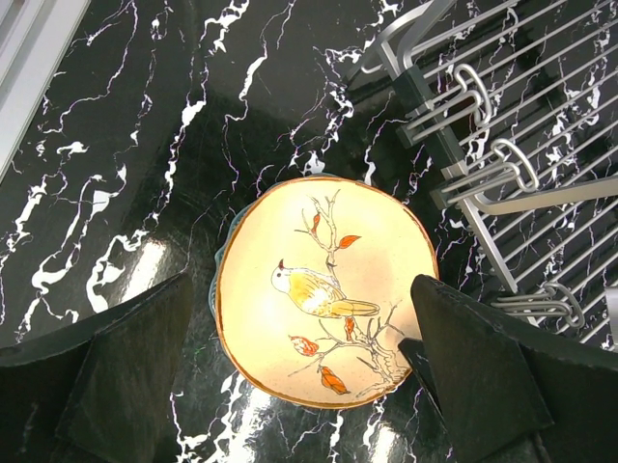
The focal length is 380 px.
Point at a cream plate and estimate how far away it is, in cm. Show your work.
Pixel: (323, 259)
Edges: (291, 400), (354, 181)
Size in the image = sqrt((354 - 291)^2 + (400 - 181)^2) = 228 px
Real size: about 19.4 cm
Depth = focal length * real size / size in the image = 380 * 19.4 / 228 = 32.3 cm
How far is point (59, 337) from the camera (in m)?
0.083
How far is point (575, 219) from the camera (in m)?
0.435
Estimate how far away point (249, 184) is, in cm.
34.6
